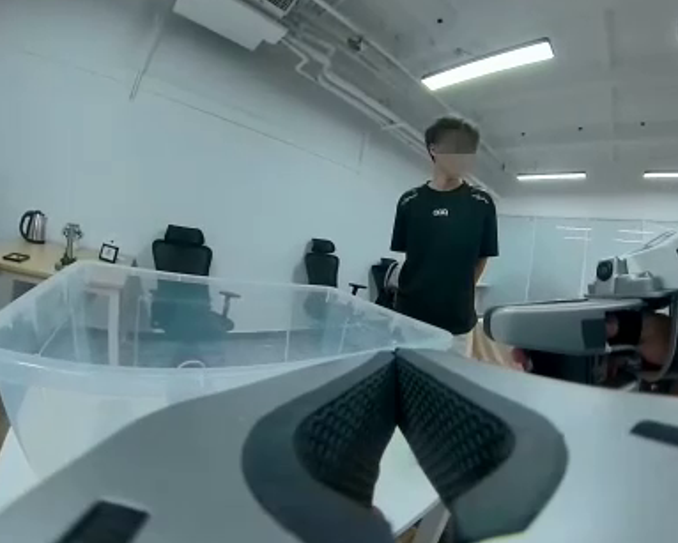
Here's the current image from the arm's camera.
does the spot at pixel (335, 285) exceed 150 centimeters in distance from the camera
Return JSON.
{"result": true}
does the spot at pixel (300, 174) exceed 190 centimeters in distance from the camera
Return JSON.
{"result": true}
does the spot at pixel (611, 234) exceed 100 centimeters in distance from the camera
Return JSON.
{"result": true}
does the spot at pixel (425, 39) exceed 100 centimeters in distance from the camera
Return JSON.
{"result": true}
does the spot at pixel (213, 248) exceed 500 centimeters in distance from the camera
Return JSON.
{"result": false}
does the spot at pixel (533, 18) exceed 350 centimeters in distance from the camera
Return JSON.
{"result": false}
